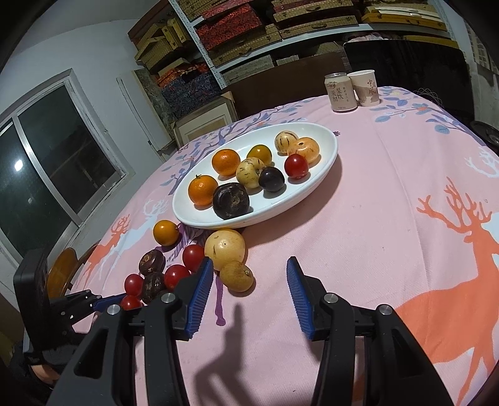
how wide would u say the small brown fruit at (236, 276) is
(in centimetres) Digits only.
2.9
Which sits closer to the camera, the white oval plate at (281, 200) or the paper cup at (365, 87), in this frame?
white oval plate
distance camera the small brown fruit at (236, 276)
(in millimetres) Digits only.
152
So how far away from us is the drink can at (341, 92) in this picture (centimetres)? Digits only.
33.2
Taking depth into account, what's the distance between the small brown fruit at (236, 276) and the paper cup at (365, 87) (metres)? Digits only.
0.460
